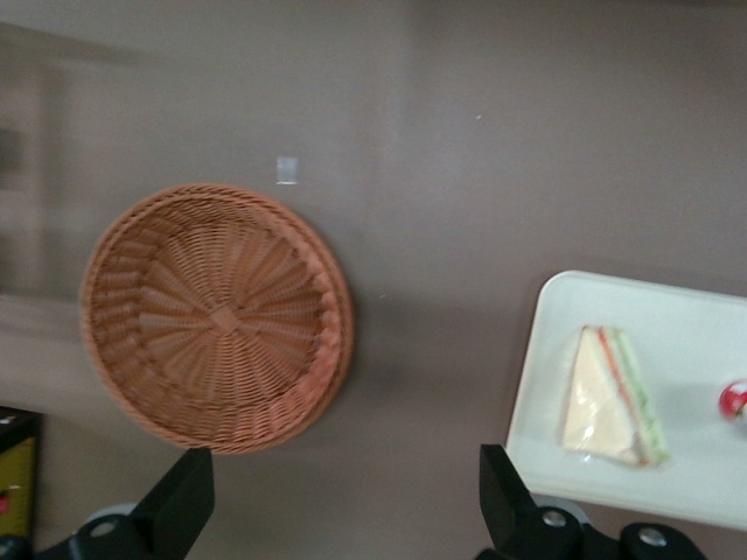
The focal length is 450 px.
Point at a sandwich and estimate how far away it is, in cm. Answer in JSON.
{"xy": [613, 397], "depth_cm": 52.0}
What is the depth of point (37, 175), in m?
0.52
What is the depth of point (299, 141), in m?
0.50
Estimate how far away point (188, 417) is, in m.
0.52
